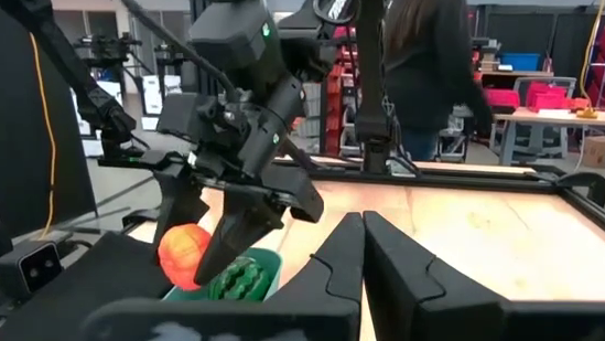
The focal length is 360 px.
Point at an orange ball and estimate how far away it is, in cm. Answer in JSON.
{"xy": [185, 240], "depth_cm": 28.4}
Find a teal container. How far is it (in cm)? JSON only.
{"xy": [269, 258], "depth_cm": 36.1}
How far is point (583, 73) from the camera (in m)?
3.417
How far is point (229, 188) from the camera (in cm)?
27.9
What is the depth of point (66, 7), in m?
4.628
